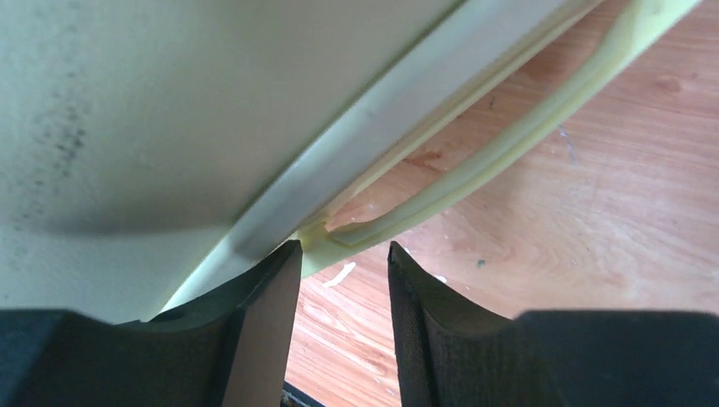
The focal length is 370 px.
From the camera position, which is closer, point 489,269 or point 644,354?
point 644,354

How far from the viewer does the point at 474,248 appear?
0.20 meters

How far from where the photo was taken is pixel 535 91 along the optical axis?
17.8 cm

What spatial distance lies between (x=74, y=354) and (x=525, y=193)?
192 mm

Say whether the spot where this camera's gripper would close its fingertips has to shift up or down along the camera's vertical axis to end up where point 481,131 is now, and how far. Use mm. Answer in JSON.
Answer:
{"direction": "up", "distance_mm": 56}

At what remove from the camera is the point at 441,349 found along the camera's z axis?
55 millimetres

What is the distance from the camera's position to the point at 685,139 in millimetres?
155

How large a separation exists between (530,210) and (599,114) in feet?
0.18

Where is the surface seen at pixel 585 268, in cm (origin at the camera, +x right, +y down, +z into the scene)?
(11.4, 3.3, 18.0)

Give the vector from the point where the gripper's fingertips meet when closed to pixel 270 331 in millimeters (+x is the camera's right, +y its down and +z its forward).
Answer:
(-17, 15, -51)

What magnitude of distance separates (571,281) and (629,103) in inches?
3.49

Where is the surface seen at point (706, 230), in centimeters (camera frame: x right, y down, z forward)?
(15.2, 1.3, 15.6)

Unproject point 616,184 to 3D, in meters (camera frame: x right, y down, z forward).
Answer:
(0.122, -0.008, 0.169)

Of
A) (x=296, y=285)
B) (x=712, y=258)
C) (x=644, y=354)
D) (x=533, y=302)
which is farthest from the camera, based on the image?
(x=533, y=302)

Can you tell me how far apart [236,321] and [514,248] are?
164 mm

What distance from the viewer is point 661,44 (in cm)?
15.4

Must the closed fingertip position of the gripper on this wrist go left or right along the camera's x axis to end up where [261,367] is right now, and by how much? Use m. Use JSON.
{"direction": "left", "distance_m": 0.017}

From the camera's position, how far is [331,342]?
26.4cm

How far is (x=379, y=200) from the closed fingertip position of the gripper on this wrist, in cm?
8.4

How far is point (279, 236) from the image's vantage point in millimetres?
128

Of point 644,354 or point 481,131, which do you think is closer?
point 644,354

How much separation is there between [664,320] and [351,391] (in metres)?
0.26

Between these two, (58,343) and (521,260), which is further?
(521,260)

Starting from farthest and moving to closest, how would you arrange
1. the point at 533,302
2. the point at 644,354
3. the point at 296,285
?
the point at 533,302, the point at 296,285, the point at 644,354

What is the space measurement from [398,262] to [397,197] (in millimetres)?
109

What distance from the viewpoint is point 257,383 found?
0.09 m

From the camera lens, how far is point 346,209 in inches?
9.39
